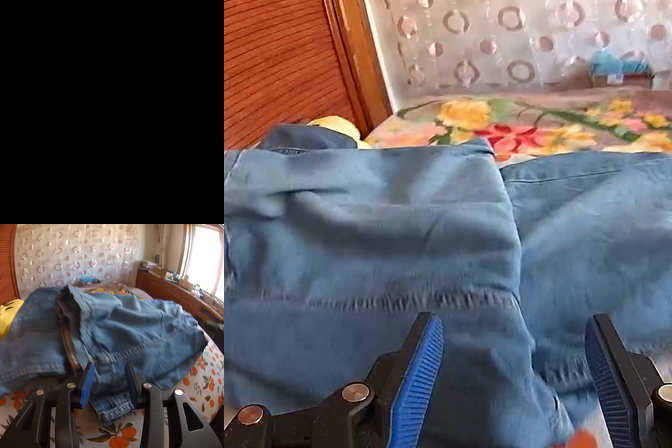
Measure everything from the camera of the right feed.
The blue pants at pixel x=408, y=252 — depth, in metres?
approx. 0.257 metres
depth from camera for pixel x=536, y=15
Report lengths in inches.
approx. 68.9 inches
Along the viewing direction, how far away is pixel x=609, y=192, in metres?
approx. 0.285 metres
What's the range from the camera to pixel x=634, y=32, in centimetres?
approx. 158.1 centimetres
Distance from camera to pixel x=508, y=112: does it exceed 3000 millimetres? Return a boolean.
false
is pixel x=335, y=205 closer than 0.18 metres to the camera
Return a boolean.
false
